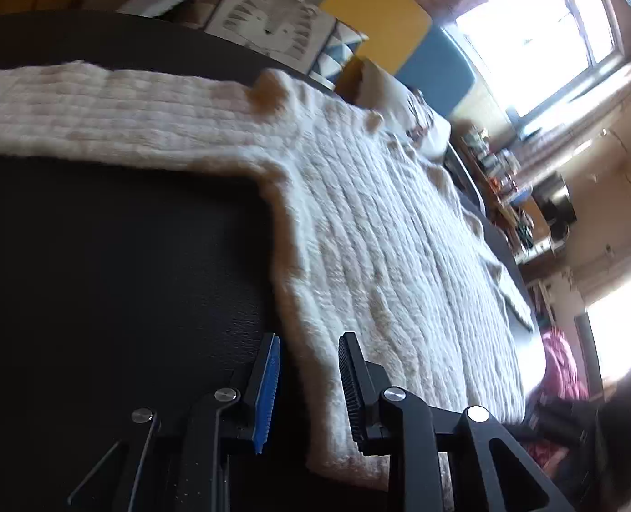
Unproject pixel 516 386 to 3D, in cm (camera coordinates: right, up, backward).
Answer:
(28.8, -18.1, -28.5)

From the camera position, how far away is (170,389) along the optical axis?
3.94 inches

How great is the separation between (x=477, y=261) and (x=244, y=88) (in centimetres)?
39.9

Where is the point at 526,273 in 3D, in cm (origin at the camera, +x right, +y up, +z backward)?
(220.9, -15.1, -228.3)

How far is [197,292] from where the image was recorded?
13.1cm

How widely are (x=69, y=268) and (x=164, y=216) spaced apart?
6.2cm

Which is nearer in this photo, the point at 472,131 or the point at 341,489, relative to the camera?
the point at 341,489

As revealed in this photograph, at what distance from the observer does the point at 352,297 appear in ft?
0.56

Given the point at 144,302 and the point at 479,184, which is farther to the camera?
the point at 479,184

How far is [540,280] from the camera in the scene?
215.1cm

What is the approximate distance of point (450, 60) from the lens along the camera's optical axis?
829 millimetres

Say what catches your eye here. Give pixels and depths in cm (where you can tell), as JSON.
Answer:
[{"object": "cluttered shelf", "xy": [507, 185], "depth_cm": 132.5}, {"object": "dark table", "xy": [106, 285], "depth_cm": 10.4}, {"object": "cream knit sweater", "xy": [402, 262], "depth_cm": 22.6}, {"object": "bright window", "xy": [539, 35]}]

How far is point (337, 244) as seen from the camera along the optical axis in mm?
186

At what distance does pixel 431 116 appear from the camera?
3.004 ft

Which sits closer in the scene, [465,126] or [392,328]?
[392,328]

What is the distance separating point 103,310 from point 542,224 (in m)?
2.65

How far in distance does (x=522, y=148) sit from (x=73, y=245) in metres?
2.15

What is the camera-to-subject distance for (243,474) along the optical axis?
0.10m
